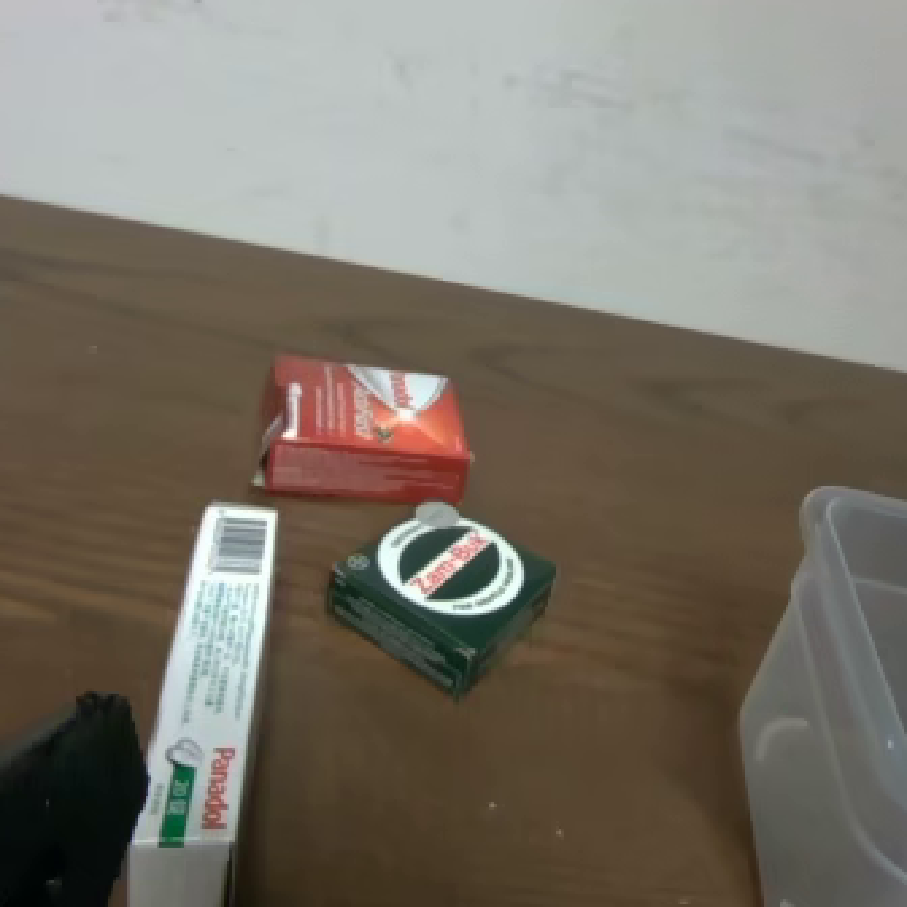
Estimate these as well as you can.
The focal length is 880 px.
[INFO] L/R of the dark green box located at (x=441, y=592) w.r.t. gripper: left
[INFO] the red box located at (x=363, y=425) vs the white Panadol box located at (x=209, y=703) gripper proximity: the white Panadol box
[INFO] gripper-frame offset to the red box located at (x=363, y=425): 7.6 cm left, 9.7 cm down, 27.5 cm forward
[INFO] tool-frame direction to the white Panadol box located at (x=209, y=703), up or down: down
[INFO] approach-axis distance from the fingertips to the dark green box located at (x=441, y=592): 18.9 cm
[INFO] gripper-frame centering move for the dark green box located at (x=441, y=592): 3.4 cm left, 12.3 cm down
